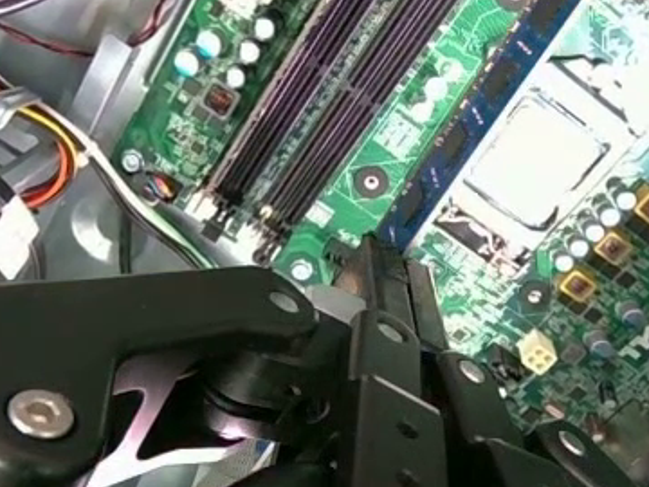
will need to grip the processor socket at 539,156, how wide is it about 0.039 m
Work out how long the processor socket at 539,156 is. about 0.065 m
